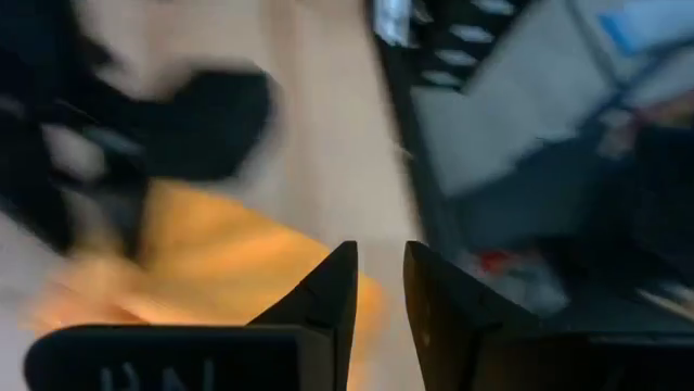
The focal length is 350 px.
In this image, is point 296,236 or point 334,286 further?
point 296,236

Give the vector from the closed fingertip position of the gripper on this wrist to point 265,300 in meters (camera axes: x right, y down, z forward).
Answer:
(-0.061, 0.042, 0.101)

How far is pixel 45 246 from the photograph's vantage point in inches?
7.66

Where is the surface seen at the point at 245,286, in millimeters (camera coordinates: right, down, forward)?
(-63, 52, 211)

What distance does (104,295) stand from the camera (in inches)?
7.52

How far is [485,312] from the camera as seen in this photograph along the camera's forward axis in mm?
63

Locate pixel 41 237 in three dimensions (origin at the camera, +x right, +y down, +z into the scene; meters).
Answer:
(-0.154, 0.019, 0.173)

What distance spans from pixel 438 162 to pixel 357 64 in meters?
0.112

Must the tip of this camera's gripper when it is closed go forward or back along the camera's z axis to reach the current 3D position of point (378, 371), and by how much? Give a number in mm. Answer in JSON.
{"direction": "forward", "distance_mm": 101}

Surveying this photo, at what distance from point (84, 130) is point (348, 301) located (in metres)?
0.136

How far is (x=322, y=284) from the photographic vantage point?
0.246 ft

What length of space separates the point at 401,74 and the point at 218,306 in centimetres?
23.9

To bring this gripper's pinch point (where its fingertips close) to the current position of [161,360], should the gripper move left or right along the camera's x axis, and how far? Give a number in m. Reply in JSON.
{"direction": "left", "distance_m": 0.029}

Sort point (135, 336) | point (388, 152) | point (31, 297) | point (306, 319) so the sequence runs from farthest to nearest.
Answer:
point (388, 152), point (31, 297), point (306, 319), point (135, 336)

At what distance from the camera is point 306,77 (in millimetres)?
288

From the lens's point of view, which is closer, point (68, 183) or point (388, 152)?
point (68, 183)

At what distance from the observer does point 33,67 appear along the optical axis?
0.400 ft

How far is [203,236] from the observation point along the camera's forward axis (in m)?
0.214

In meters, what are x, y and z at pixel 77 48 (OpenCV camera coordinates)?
(-0.103, -0.057, 0.131)

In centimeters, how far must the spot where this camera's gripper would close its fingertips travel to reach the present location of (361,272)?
12.7

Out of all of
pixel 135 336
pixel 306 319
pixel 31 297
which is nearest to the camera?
pixel 135 336

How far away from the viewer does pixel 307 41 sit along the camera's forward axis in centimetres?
30.4

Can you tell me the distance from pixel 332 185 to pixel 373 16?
0.609ft

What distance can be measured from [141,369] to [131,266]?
0.637ft

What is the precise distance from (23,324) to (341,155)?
0.207 m

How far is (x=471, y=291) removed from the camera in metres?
0.071

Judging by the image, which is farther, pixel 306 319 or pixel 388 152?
pixel 388 152
